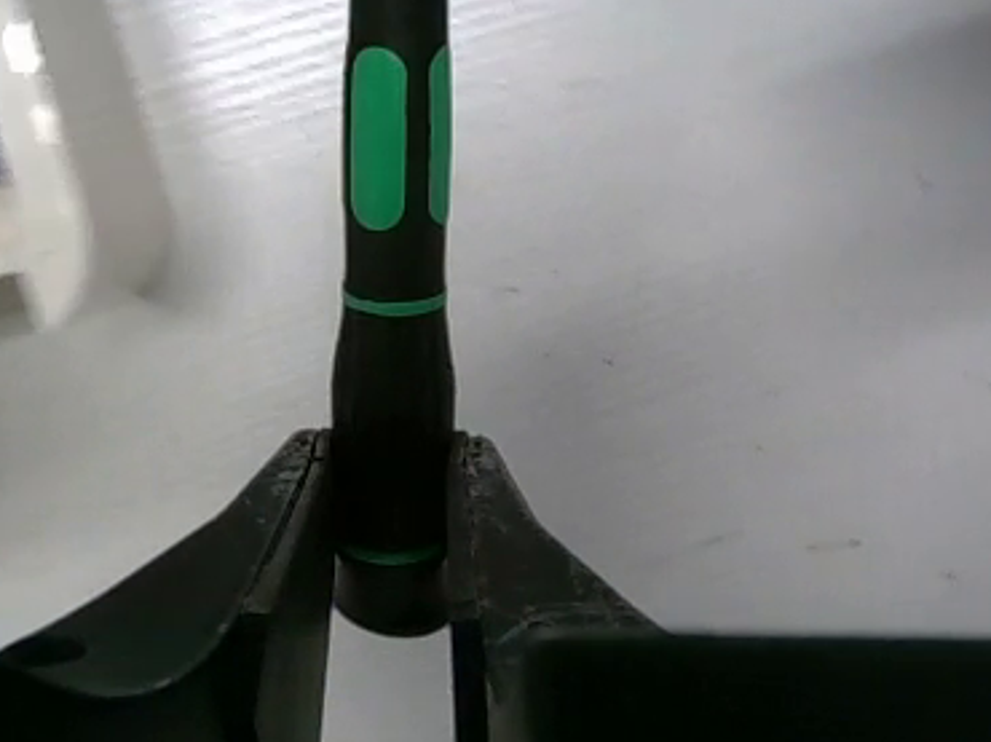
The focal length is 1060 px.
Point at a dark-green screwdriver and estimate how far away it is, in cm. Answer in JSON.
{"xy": [389, 448], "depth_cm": 13.2}
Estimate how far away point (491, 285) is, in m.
0.299
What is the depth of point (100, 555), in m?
0.310
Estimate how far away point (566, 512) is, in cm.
31.0
